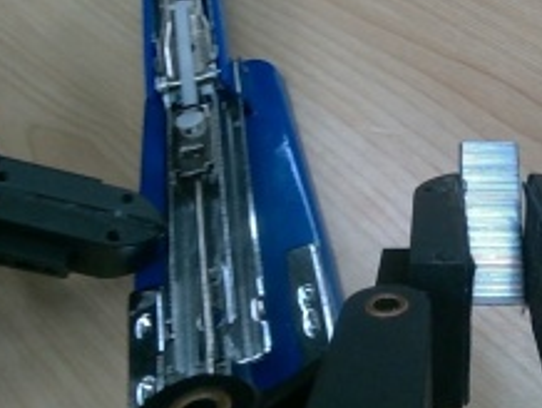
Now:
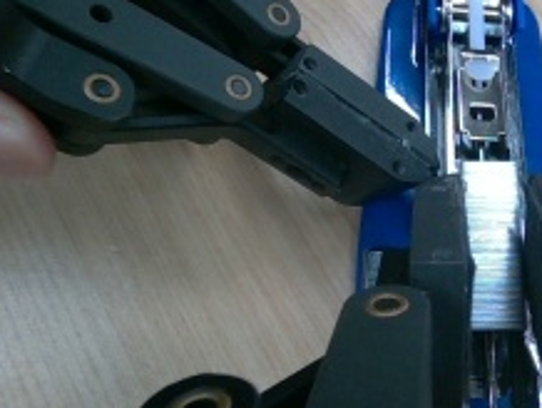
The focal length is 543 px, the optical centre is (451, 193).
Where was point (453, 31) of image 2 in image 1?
[170, 98]
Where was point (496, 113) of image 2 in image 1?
[206, 149]
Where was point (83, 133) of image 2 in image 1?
moved
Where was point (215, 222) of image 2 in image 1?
[16, 317]
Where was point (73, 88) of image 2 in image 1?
out of view
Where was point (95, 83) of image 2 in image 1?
out of view
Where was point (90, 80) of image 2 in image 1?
out of view
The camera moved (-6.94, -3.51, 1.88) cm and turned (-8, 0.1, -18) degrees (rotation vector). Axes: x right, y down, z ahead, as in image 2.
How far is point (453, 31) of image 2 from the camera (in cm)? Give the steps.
Same point in image 1: (170, 98)
Lens distortion: small
With the camera's turn undone = (170, 98) rotated by (8, -0.1, 18) degrees = (213, -69)
Shift in x = 213 - 453 = -240 px
Pixels from centre = 213 - 451 = -238 px
Depth = (focal length · move right - pixels from centre · move ahead) / shift = (543 · (-6.94) - (-238) · 1.88) / (-240) = (-3768.42 - (-447.44)) / (-240) = -3320.98 / (-240) = 13.8 cm
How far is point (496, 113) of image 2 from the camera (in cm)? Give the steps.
Same point in image 1: (206, 149)
Lens distortion: small
With the camera's turn undone = (206, 149) rotated by (8, -0.1, 18) degrees = (236, -5)
Shift in x = 236 - 496 = -260 px
Pixels from centre = 236 - 451 = -215 px
Depth = (focal length · move right - pixels from centre · move ahead) / shift = (543 · (-6.94) - (-215) · 1.88) / (-260) = (-3768.42 - (-404.2)) / (-260) = -3364.22 / (-260) = 12.9 cm
